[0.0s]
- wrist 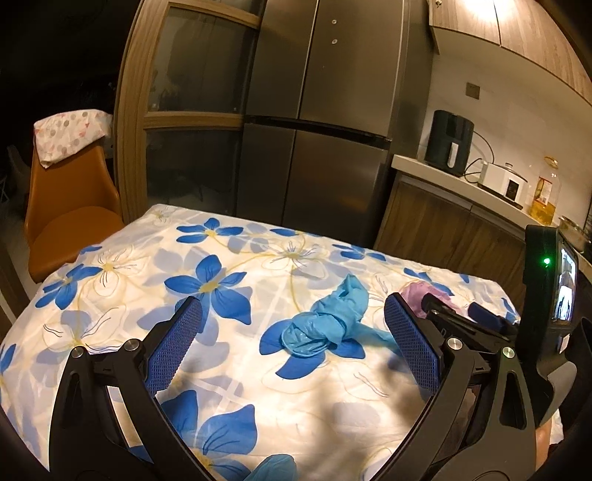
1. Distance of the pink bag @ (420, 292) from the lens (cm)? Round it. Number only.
20
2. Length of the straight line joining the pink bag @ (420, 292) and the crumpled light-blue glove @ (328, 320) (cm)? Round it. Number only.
11
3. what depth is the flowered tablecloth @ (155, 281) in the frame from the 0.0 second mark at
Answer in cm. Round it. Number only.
21
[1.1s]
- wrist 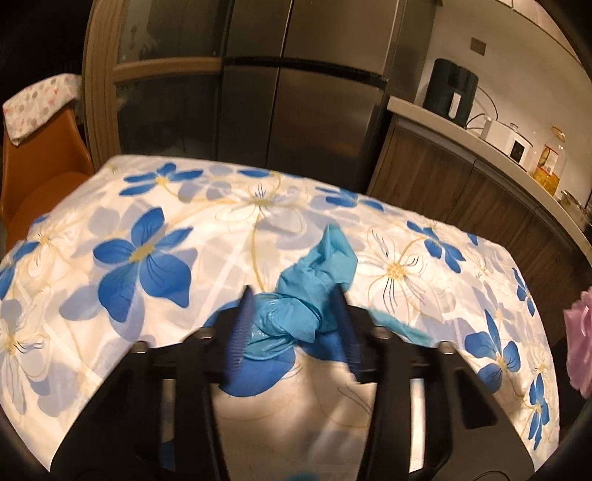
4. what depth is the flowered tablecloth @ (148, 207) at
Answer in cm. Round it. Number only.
19
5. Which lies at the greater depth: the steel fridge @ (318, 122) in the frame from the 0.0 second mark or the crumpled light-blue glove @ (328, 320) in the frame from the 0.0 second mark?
steel fridge
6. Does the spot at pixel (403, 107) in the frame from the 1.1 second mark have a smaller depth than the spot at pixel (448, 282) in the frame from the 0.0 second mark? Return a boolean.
False
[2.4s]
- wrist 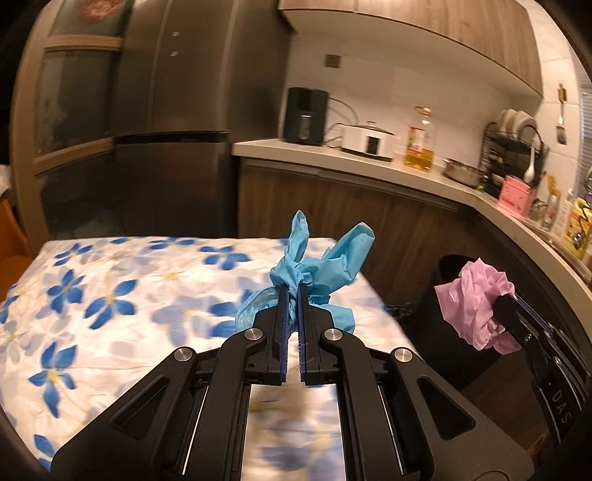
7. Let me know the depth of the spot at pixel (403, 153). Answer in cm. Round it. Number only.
115
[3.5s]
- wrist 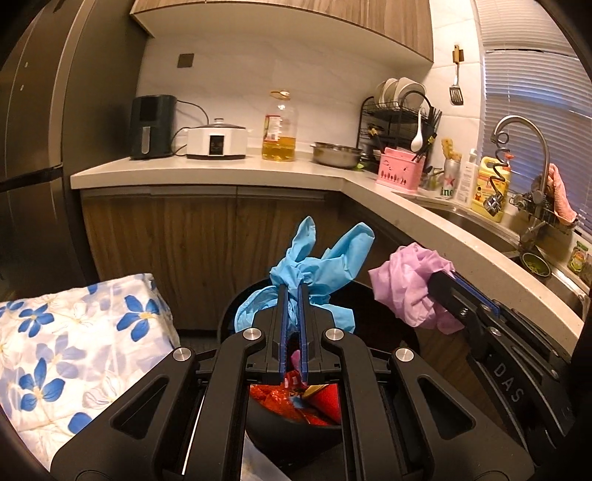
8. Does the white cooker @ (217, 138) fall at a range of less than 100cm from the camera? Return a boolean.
True
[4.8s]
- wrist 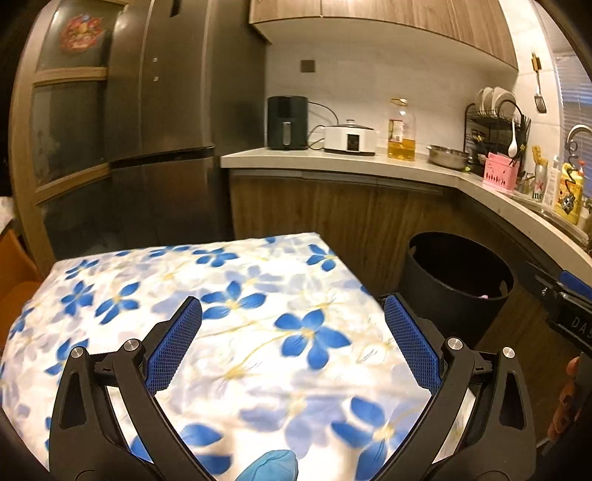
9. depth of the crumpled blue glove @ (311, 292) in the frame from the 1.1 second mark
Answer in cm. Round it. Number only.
12
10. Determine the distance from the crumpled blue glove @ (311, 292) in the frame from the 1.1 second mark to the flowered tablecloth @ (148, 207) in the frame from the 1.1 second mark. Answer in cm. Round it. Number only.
18
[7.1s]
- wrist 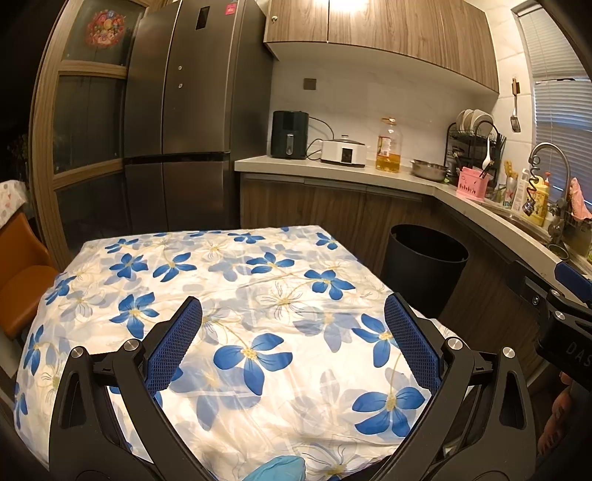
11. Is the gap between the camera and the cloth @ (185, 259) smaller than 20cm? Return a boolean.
False
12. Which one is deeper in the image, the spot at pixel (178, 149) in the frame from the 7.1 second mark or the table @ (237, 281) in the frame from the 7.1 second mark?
spot at pixel (178, 149) in the frame from the 7.1 second mark
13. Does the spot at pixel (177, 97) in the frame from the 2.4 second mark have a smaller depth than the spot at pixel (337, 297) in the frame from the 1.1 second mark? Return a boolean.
False
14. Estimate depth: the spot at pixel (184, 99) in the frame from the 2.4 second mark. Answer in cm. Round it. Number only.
65
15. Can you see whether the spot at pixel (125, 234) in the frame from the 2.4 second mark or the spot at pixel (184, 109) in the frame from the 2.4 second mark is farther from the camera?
spot at pixel (125, 234) in the frame from the 2.4 second mark
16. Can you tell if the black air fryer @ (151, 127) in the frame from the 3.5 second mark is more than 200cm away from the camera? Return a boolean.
False
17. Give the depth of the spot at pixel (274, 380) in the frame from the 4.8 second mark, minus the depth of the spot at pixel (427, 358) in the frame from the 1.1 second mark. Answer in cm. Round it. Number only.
14
